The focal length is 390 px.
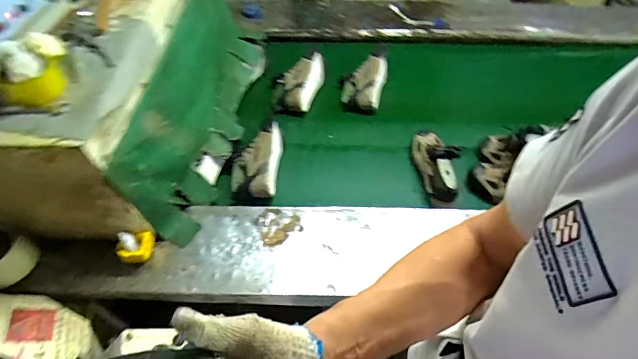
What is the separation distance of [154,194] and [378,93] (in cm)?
71.2

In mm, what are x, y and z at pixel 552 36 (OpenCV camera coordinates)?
(847, -518, 1388)

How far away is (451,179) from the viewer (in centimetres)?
96.8

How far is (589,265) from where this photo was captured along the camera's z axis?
0.23 m

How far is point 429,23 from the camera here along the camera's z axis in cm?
141.9

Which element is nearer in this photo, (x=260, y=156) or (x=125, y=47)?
(x=125, y=47)

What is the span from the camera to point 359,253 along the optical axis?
0.93m

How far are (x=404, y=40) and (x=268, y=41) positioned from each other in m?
0.49

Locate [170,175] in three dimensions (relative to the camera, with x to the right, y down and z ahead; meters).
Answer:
(-0.350, -0.010, 0.938)

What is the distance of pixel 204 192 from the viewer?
1030mm

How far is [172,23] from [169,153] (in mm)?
330

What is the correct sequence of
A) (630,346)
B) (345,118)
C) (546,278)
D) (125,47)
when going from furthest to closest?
1. (345,118)
2. (125,47)
3. (546,278)
4. (630,346)

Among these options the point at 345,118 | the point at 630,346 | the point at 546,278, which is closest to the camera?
the point at 630,346

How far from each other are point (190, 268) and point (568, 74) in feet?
4.75

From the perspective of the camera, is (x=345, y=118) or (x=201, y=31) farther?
(x=345, y=118)

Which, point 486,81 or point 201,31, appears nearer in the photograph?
point 201,31

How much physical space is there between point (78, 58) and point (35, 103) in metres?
0.12

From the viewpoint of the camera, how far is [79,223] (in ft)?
2.89

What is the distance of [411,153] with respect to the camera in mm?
1144

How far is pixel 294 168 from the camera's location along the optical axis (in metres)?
1.09

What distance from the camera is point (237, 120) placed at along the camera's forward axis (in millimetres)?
1168

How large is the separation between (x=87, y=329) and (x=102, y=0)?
29.71 inches

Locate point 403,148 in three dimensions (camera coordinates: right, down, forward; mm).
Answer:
(261, -93, 1186)
